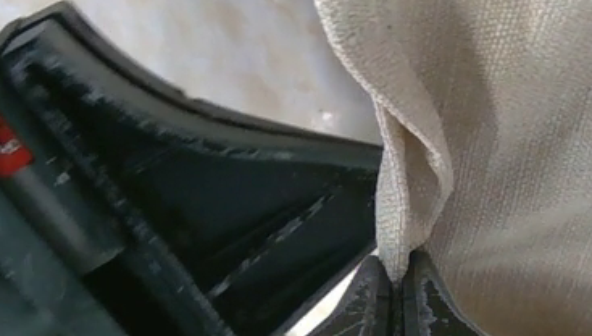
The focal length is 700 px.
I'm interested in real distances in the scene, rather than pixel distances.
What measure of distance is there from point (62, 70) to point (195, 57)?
14.8 cm

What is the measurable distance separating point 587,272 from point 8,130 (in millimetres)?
140

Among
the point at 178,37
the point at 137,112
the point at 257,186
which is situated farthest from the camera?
the point at 178,37

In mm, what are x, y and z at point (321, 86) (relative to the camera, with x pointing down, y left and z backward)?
(-29, -10, -249)

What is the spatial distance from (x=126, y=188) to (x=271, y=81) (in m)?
0.108

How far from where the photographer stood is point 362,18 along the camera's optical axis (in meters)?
0.121

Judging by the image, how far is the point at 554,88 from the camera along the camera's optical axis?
0.147m

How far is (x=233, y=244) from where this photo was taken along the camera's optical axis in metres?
0.196

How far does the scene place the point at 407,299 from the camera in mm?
111

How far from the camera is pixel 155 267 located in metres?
0.180

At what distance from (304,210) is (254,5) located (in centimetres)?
9.3

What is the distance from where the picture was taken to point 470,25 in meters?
0.130

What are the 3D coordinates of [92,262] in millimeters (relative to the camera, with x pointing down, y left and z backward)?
(21, 45, -168)

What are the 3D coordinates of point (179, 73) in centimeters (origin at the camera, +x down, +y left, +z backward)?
(-4.2, 5.0, -32.4)

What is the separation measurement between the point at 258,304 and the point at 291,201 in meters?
0.030

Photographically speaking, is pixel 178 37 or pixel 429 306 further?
pixel 178 37

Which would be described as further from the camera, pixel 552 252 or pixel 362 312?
pixel 552 252

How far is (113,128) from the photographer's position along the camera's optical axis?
6.72 inches

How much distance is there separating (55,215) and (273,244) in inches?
2.24

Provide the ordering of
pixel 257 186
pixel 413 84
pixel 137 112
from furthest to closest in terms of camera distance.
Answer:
1. pixel 257 186
2. pixel 137 112
3. pixel 413 84

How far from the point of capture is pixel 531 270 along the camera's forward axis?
18.0cm

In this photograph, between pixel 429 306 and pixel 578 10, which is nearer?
pixel 429 306

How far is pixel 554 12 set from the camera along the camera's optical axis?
0.132 meters
